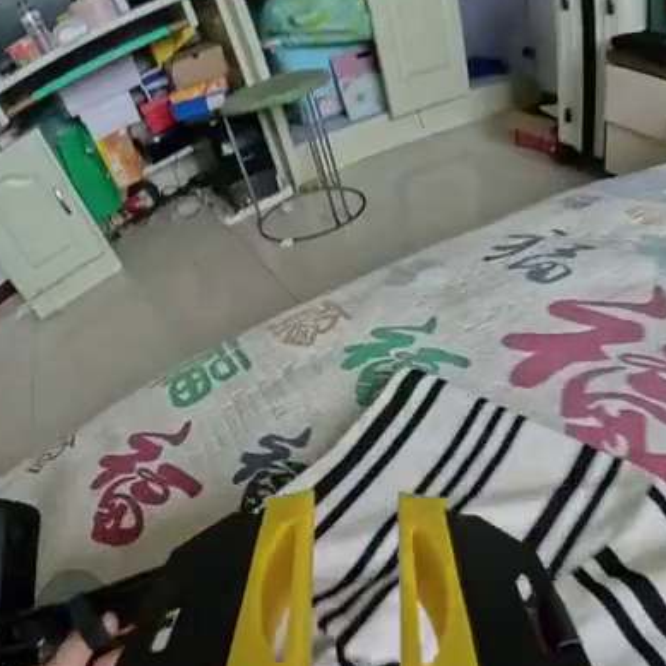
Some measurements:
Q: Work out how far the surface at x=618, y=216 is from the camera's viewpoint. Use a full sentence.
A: The surface at x=618, y=216 sits 32.1 in from the camera.
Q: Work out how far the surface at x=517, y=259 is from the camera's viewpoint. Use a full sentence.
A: The surface at x=517, y=259 sits 29.8 in from the camera.
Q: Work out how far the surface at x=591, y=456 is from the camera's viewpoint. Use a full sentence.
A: The surface at x=591, y=456 sits 17.0 in from the camera.
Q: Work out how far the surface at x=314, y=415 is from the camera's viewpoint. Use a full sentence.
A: The surface at x=314, y=415 sits 23.1 in from the camera.
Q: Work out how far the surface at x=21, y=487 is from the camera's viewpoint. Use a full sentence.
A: The surface at x=21, y=487 sits 24.7 in from the camera.
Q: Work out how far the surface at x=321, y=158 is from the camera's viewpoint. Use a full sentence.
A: The surface at x=321, y=158 sits 122.2 in from the camera.
